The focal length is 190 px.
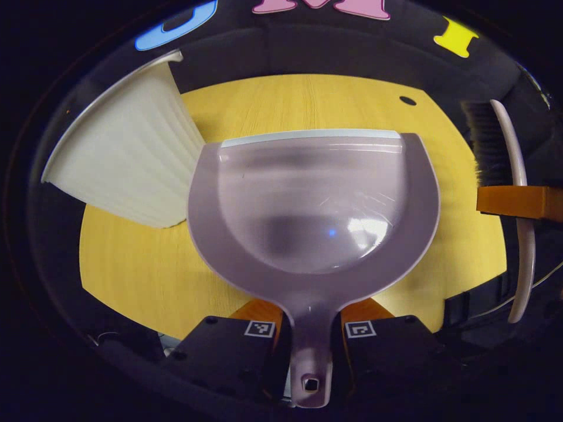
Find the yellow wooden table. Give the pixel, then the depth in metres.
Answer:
(311, 105), 0.247 metres

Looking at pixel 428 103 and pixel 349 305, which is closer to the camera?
pixel 349 305

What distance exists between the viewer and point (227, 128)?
9.55 inches

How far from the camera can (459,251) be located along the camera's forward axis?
0.133 metres

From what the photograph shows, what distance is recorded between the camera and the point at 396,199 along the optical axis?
0.430ft

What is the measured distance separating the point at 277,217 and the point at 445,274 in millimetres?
184

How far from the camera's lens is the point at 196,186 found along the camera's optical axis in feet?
0.478

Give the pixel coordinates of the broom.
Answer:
[512, 176]

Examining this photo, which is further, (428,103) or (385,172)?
(428,103)

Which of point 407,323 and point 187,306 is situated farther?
point 187,306

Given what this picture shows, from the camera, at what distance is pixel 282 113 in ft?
0.795

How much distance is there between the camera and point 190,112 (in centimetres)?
28.3

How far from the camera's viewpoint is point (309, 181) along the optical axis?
0.152 meters

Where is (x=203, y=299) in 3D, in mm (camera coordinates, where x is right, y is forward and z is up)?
(-79, 151, -95)

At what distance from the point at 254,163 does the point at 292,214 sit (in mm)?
60

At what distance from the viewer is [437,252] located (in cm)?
13.8

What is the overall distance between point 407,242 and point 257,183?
5.11 inches

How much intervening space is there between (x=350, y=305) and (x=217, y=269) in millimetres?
85

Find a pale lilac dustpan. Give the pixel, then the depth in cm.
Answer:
[311,205], 14.9 cm

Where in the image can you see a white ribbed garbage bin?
(129,158)

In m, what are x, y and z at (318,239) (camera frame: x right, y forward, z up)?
(0.028, 0.140, -0.025)
